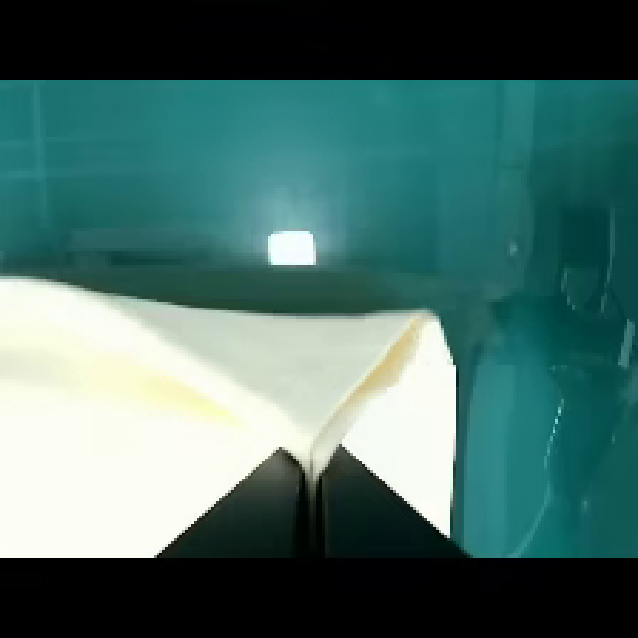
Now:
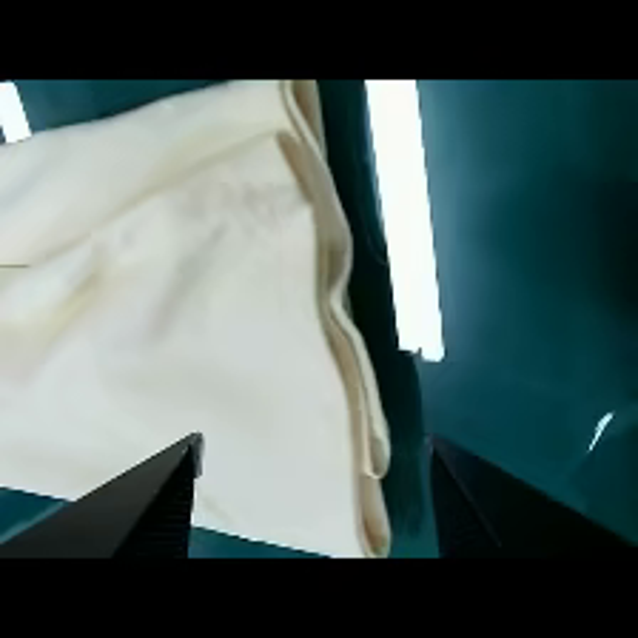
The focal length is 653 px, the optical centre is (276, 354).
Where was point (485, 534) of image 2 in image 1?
on the gripper
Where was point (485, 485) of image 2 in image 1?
on the gripper
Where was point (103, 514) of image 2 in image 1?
on the gripper
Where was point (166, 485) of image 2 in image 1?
on the gripper
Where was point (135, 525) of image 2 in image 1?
on the gripper
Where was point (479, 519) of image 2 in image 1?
on the gripper
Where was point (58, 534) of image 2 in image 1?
on the gripper
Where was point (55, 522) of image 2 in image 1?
on the gripper
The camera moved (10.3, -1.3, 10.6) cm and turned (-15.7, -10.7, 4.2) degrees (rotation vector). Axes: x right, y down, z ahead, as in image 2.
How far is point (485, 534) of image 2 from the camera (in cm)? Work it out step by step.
Same point in image 1: it moves with the camera, so can't triangulate
Estimated depth ≈ 13.4 cm
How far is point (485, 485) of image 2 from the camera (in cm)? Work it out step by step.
Same point in image 1: it moves with the camera, so can't triangulate
Estimated depth ≈ 13.6 cm
